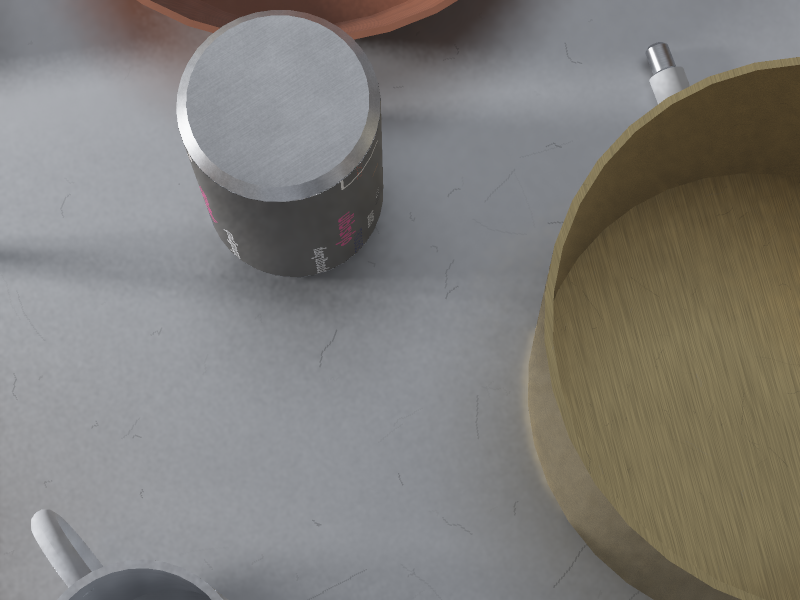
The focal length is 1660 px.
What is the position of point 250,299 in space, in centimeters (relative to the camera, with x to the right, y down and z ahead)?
(-6.2, 0.0, 69.1)

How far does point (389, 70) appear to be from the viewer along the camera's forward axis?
2.352 feet

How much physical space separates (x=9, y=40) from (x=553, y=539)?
1.038 ft

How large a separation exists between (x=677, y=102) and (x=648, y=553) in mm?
160

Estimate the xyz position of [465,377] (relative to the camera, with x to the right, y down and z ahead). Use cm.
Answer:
(2.7, 3.2, 68.3)

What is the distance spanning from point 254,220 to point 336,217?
0.032m

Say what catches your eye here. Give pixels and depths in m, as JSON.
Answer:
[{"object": "can", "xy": [285, 140], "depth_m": 0.592}]

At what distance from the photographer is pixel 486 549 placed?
665mm

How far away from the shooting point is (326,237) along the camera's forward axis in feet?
2.115

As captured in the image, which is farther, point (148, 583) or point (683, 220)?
point (683, 220)

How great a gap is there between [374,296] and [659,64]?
15.7 centimetres

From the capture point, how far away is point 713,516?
66.4 cm

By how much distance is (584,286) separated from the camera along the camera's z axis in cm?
68.8

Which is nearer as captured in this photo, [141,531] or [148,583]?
[148,583]

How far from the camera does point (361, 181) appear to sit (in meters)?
0.615

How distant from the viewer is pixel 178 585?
63.5 centimetres

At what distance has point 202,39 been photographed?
0.720 metres
